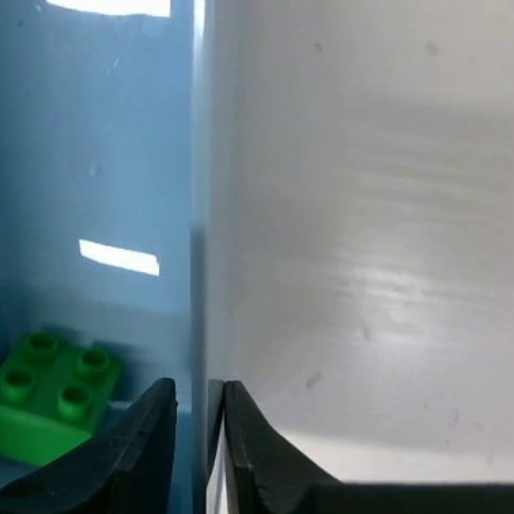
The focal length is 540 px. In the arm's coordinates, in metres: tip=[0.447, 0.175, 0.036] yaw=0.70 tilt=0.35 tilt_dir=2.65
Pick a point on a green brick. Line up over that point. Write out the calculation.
Green brick: pixel (41, 404)
Where the gripper would land: (205, 364)
Error right in the image ≈ -0.040 m
Error up in the image ≈ 0.000 m
Image right, in the arm's axes = (cos(yaw), sin(yaw)) = (cos(0.70), sin(0.70)) = (0.765, 0.644)
Image up, in the arm's axes = (-sin(yaw), cos(yaw)) = (-0.644, 0.765)
Move = error right × image right + error up × image up = -0.040 × (0.765, 0.644) + 0.000 × (-0.644, 0.765) = (-0.031, -0.026) m
New position = tip + move = (0.447, 0.175) + (-0.031, -0.026) = (0.416, 0.149) m
Distance to move = √((-0.031)² + (-0.026)²) = 0.040 m
Lined up already (within 0.02 m)? 0.040 ≥ 0.02, so no
